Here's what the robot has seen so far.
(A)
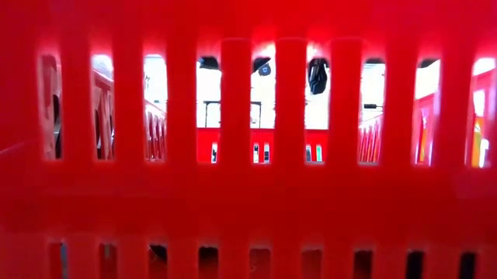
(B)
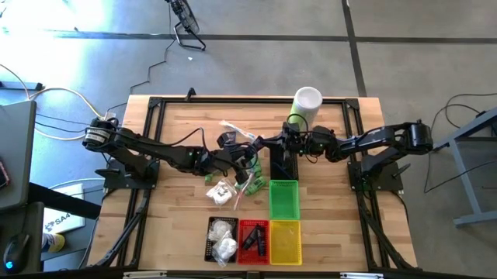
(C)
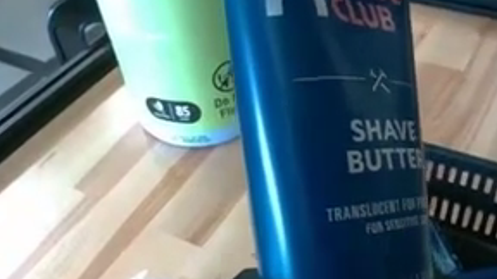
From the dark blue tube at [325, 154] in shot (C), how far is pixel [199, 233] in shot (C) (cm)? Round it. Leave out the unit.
28
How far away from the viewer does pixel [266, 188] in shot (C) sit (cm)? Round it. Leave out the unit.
9
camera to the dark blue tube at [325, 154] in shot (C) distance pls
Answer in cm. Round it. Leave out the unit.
8
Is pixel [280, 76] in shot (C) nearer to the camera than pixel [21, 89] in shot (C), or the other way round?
pixel [280, 76] in shot (C)
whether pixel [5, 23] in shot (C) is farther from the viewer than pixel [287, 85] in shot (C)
yes
